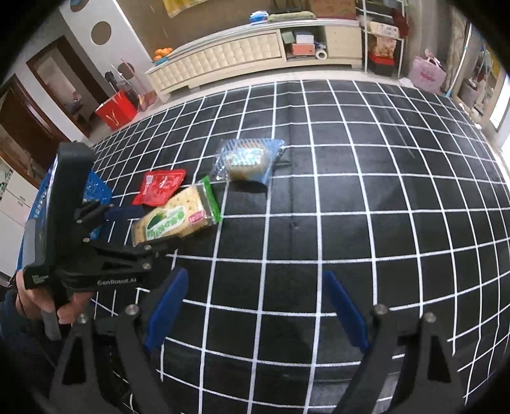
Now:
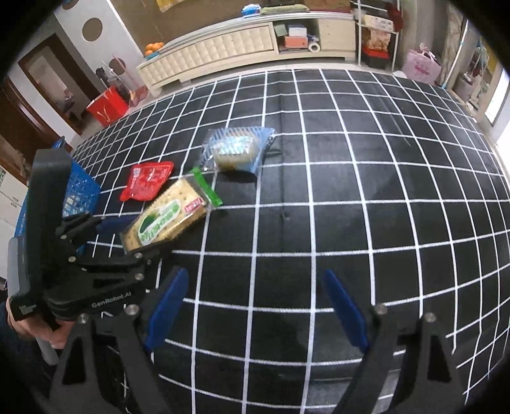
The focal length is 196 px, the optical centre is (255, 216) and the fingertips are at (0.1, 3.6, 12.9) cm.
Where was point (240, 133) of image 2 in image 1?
[251, 145]
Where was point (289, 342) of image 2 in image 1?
[295, 344]
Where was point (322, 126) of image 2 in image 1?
[330, 138]
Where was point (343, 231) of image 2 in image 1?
[348, 240]
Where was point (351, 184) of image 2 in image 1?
[356, 195]
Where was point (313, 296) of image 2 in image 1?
[319, 302]
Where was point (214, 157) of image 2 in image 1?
[226, 167]
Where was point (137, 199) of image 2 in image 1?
[149, 204]
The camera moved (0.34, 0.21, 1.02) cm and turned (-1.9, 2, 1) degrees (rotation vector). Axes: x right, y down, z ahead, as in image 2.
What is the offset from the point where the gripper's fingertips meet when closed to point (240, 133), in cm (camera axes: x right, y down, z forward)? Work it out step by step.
In image 1: (251, 145)
Lens distortion: small
Without the rotation = (251, 145) rotated by (1.9, -2, -1) degrees = (243, 138)
Disparity in y = 138 - 133 = 5 px, too small to triangulate
Estimated depth ≈ 20.8 cm
Right of the camera ≈ -1.8 cm
Down from the camera ≈ -9.4 cm
From the fingertips = (right, down, depth) - fingertips = (-1.8, -9.4, 20.8) - (0.1, 3.6, 12.9) = (-1.9, -13.0, 7.9) cm
Would the fingertips close on that exact spot? no
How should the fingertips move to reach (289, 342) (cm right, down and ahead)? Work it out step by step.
In image 1: (295, 344)
Lens distortion: too large to triangulate
Estimated depth ≈ 13.0 cm
Right of the camera ≈ 2.7 cm
Down from the camera ≈ 10.0 cm
From the fingertips = (right, down, depth) - fingertips = (2.7, 10.0, 13.0) - (0.1, 3.6, 12.9) = (2.6, 6.4, 0.1) cm
Would the fingertips close on that exact spot? no
